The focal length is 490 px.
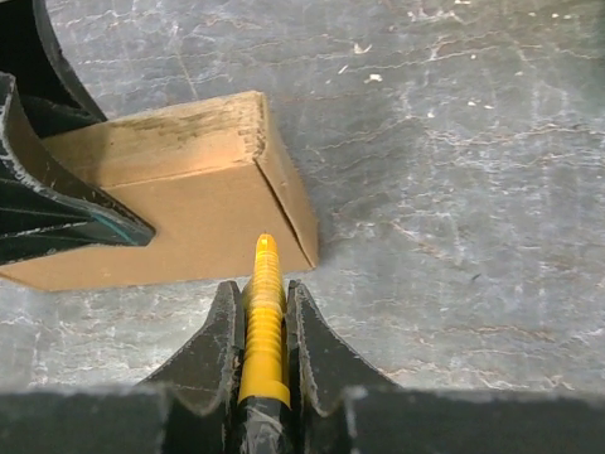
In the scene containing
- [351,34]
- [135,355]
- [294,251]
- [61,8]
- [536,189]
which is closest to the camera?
[294,251]

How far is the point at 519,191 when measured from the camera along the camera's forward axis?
30.2cm

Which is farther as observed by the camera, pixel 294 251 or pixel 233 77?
pixel 233 77

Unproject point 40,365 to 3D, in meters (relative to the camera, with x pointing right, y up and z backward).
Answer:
(-0.185, -0.097, -0.334)

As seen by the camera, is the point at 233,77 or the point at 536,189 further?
the point at 233,77

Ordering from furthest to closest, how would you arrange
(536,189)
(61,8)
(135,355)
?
1. (61,8)
2. (135,355)
3. (536,189)

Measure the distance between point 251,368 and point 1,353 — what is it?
1.082ft

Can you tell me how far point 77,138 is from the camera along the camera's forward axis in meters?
0.215

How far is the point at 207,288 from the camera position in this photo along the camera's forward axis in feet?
1.063

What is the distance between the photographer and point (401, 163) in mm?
319

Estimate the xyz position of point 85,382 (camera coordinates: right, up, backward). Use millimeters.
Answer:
(-148, -106, -324)

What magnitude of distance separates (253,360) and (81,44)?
1.252 feet

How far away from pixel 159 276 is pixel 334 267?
113 millimetres

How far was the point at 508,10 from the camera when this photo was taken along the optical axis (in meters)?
0.329

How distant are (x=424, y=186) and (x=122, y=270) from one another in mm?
196

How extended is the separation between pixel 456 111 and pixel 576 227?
0.326 ft

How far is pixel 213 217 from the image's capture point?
236mm

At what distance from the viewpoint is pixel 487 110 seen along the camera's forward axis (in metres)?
0.317

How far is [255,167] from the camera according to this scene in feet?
0.642

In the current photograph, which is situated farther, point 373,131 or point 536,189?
point 373,131

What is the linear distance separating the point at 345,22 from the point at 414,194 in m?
0.135

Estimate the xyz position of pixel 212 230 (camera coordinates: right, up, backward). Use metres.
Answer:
(-0.046, -0.002, -0.249)

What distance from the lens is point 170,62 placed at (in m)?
0.370
